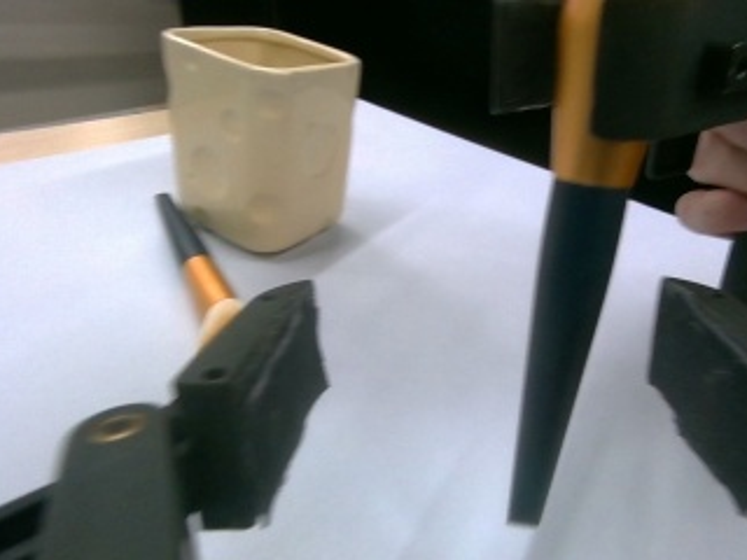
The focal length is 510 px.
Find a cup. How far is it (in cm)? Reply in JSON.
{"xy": [262, 85], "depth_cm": 23.9}
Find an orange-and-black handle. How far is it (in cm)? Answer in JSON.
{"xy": [596, 164], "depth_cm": 9.3}
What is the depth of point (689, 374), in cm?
8.7
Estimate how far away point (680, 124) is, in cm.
8.6
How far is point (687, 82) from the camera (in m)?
0.084
